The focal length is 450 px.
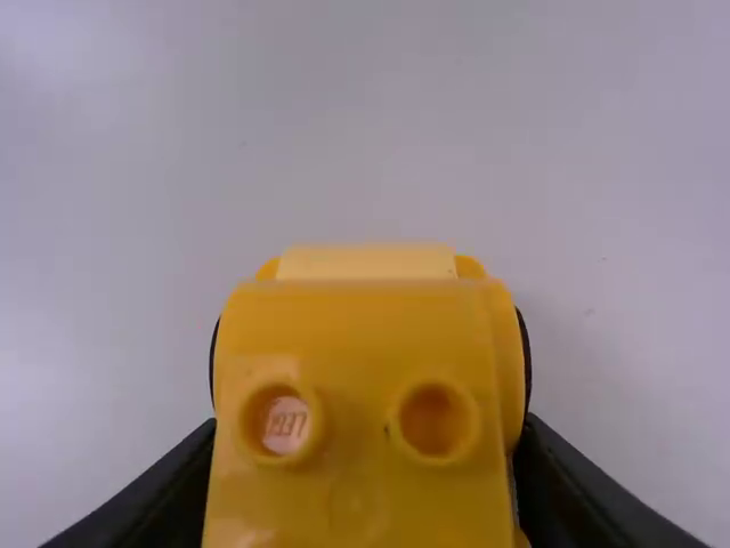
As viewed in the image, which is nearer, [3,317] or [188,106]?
[3,317]

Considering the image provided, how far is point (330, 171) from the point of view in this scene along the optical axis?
0.437ft

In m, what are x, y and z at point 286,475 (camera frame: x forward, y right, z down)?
(0.064, -0.012, 0.028)

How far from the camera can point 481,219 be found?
0.124 meters

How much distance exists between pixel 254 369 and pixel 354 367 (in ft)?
0.050

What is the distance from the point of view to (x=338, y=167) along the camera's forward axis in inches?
5.26

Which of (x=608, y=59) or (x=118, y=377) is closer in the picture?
(x=118, y=377)

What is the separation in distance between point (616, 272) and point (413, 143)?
67 millimetres

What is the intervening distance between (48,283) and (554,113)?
15.7cm

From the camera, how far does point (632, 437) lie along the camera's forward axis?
0.101 metres

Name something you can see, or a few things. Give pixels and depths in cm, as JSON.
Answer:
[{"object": "yellow Lego taxi", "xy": [356, 336], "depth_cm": 7.0}]

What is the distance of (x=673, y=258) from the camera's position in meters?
0.117

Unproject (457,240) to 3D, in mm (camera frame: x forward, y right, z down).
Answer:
(122, 25, -11)

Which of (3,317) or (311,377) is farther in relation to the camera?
(3,317)

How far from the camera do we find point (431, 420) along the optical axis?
0.067 meters

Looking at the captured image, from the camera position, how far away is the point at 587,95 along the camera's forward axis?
0.140 metres

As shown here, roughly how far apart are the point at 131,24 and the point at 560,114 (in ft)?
0.508

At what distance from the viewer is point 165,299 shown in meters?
0.120
